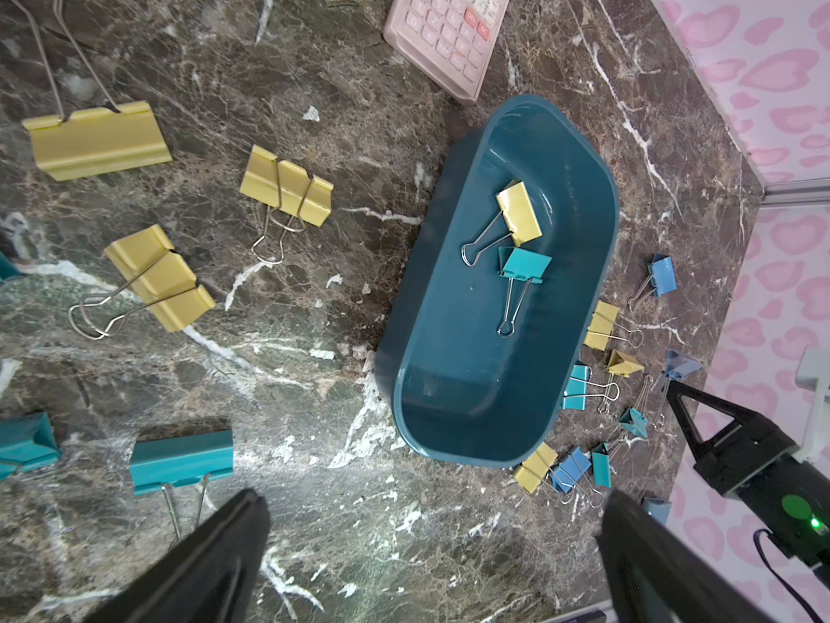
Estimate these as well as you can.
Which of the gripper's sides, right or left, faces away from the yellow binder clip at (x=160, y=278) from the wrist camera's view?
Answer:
Right
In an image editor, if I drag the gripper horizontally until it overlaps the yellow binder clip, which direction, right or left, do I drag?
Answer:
Left
